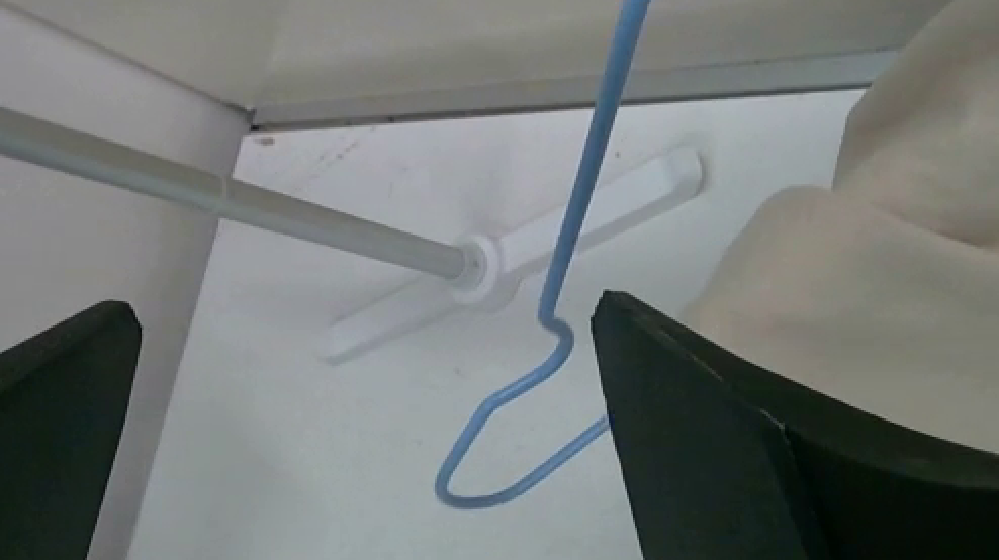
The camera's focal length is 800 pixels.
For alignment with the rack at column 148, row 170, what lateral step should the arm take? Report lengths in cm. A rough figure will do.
12 centimetres to the left.
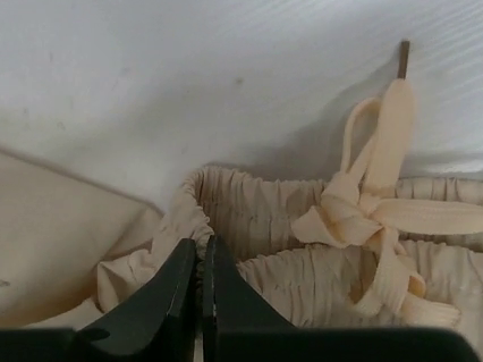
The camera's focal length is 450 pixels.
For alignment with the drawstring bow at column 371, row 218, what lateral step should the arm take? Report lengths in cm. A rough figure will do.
6 centimetres to the right.
